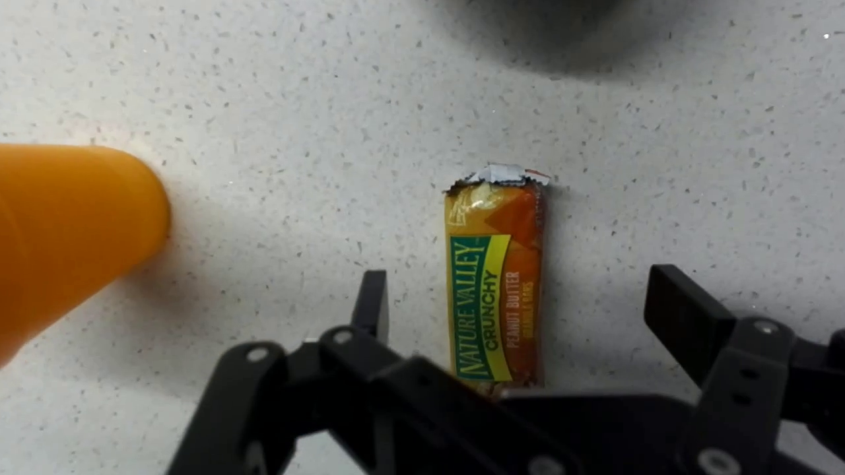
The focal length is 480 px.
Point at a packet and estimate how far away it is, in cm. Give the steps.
Pixel: (493, 277)
Edges: (446, 277), (540, 281)
Size in pixels = sqrt((540 - 446)**2 + (281 - 277)**2) = 94 px
Physical size ~ 3.9 cm
Distance = focal length * physical size / size in pixels = 480 * 3.9 / 94 = 19.9 cm
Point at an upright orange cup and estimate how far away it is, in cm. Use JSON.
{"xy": [73, 218], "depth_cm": 16.9}
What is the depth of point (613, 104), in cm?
20.3
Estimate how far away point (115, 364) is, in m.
0.25
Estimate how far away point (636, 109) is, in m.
0.20
